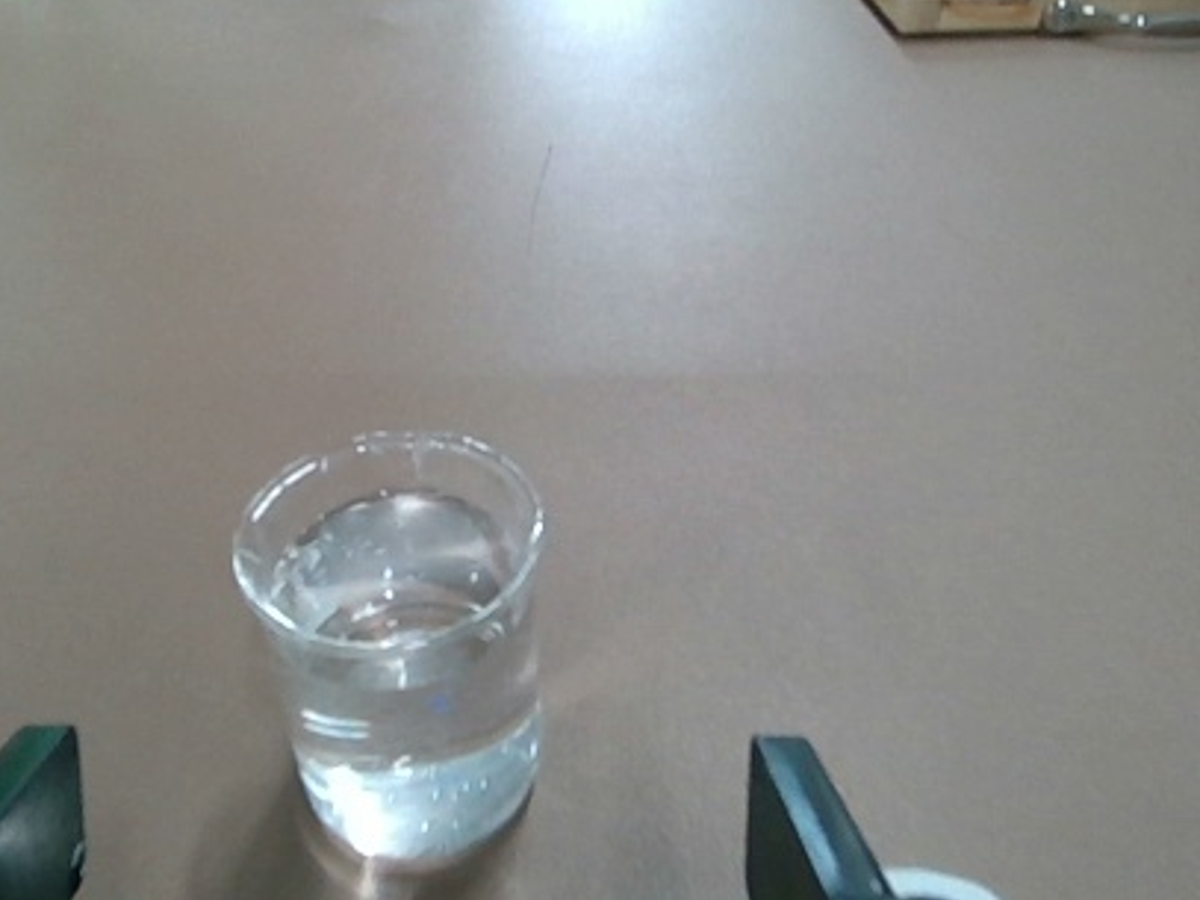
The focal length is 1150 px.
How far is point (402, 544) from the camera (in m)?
0.197
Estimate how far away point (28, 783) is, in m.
0.133
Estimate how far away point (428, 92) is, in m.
0.462
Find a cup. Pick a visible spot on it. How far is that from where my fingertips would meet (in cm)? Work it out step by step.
Where the fingertips would meet: pixel (425, 757), depth ≈ 16.4 cm
Cup: pixel (384, 556), depth ≈ 19.8 cm
Ahead = object depth - fingertip depth = 19.8 - 16.4 = 3.4 cm
Right of the fingertips ≈ -0.9 cm
Down from the fingertips ≈ -2.3 cm
Total distance = √(ahead² + right² + down²) = √(3.4² + (-0.9)² + (-2.3)²) = 4.2 cm
